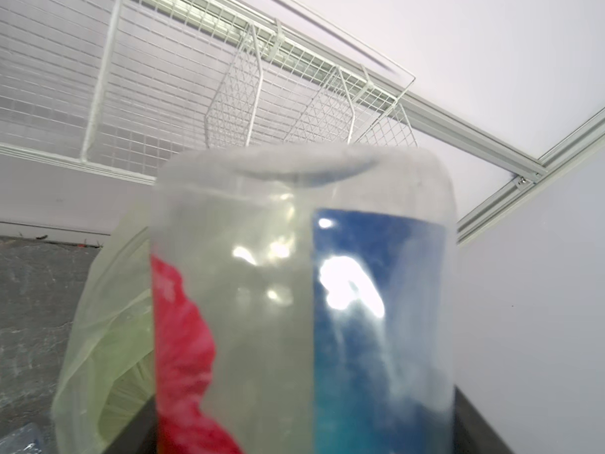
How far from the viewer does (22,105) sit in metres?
0.366

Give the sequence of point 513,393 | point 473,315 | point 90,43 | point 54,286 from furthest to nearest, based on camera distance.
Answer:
point 473,315, point 513,393, point 54,286, point 90,43

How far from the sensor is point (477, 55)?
0.442m

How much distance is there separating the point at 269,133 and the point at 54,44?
0.257 m

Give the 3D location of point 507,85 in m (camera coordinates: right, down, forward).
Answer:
(0.309, -0.200, 0.494)

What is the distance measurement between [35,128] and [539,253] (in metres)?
0.848

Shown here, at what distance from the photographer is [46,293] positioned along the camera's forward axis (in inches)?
17.79

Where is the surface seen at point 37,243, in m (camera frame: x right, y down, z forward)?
(-0.378, 0.020, 0.476)

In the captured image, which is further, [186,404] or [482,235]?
[482,235]

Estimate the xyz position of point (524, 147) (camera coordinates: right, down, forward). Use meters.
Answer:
(0.415, -0.141, 0.623)

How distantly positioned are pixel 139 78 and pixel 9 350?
0.335 meters

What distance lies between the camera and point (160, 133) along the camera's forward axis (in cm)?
44.2

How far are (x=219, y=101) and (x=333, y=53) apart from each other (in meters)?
0.152

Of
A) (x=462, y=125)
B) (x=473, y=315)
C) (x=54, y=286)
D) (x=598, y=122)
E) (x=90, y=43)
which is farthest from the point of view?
(x=473, y=315)

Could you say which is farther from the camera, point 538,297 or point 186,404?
point 538,297

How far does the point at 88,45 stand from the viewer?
331mm

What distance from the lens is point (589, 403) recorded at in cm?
58.4

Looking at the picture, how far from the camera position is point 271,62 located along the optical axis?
1.255ft

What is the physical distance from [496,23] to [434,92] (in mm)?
103

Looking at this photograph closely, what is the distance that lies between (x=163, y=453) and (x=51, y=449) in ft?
1.340

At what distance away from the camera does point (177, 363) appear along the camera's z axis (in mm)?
64

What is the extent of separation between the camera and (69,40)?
324mm

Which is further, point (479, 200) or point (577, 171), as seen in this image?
point (479, 200)
